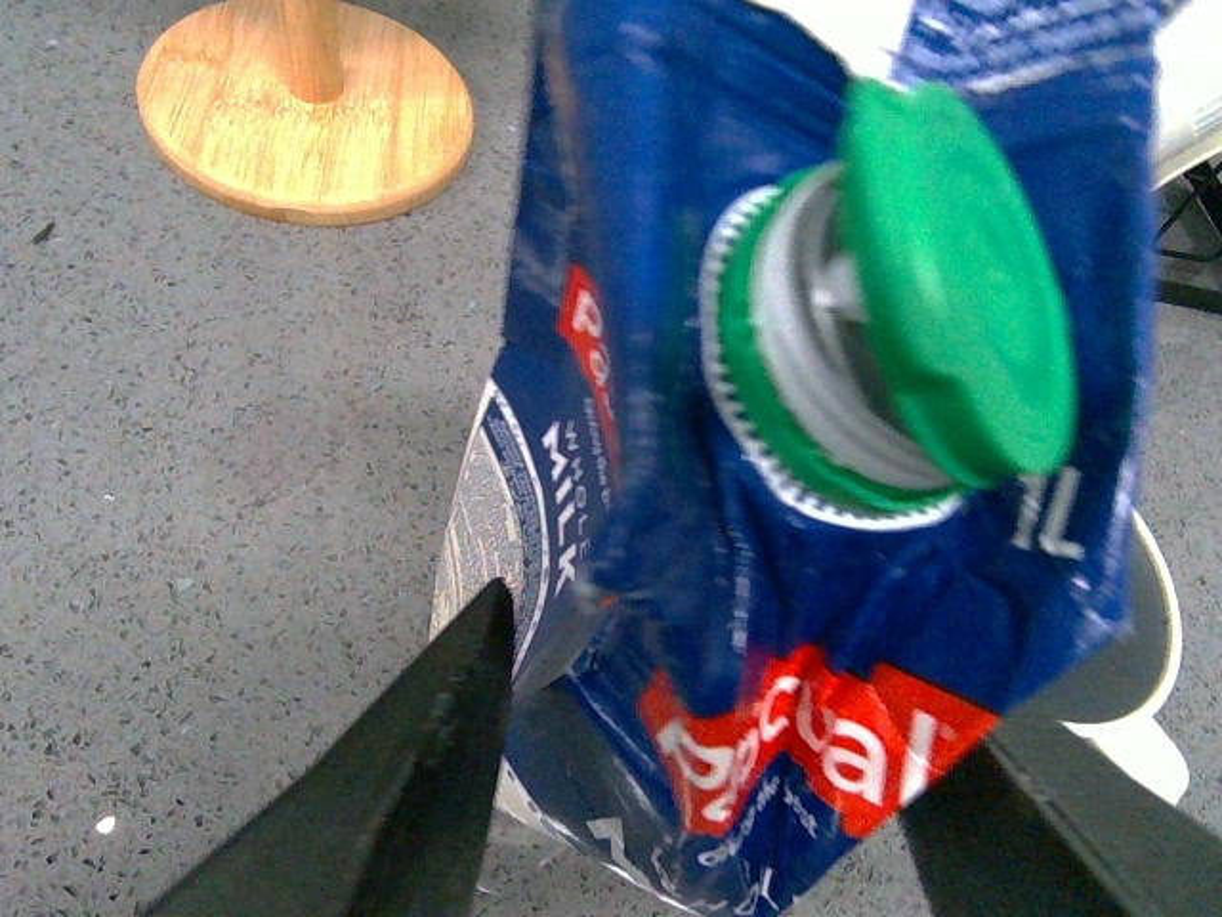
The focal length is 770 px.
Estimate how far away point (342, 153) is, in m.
0.299
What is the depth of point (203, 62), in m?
0.304
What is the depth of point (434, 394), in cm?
26.8
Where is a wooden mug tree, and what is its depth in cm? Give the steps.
Location: (312, 113)
Edges: (140, 112), (470, 112)
Size in the image = 470 − 140 = 330 px
True size ≈ 12.7 cm
Depth = focal length × true size / size in the image = 770 × 12.7 / 330 = 29.6 cm
